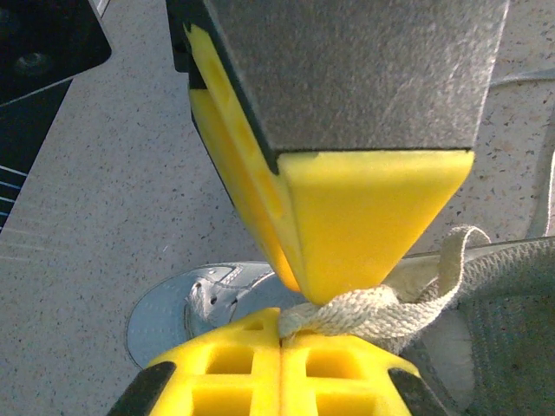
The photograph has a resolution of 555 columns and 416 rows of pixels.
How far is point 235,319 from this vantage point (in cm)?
14.0

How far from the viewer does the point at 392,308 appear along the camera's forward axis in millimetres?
70

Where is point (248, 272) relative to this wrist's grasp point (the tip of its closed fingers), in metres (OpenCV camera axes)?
(-0.016, -0.002, 0.074)

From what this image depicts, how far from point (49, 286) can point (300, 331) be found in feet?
1.180

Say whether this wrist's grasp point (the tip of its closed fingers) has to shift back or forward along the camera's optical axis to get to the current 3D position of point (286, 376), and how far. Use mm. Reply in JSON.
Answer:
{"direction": "back", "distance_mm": 32}

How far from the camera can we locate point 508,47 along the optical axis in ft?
0.637

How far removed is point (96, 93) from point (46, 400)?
0.329m

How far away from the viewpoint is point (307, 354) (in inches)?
2.75

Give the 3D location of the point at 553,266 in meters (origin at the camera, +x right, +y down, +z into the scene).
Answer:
(0.077, 0.016, 0.093)

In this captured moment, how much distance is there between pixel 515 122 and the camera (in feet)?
0.598

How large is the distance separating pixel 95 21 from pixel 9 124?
0.419 m

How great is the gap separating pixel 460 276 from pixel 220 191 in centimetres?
20.9

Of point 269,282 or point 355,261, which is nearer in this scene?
point 355,261

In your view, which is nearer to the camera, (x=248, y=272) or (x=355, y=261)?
(x=355, y=261)

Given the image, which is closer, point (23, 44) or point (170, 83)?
point (23, 44)

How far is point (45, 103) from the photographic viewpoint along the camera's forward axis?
17.02 inches

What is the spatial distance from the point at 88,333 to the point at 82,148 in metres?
0.208

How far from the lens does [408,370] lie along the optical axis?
0.205ft

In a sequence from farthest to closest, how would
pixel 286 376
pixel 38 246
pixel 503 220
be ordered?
1. pixel 38 246
2. pixel 503 220
3. pixel 286 376

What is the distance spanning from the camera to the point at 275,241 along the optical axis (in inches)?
3.51

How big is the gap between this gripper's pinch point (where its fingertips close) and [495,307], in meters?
0.104

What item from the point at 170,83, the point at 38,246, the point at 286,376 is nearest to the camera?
the point at 286,376

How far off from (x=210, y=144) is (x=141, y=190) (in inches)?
9.36

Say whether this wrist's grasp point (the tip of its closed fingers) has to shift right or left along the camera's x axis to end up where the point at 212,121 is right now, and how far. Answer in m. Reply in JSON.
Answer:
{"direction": "left", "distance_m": 0.019}

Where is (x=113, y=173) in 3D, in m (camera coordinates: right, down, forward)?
(-0.168, -0.035, 0.343)

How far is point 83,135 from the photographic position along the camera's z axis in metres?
0.392

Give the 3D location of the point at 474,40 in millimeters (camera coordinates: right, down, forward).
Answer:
(29, -25, 49)
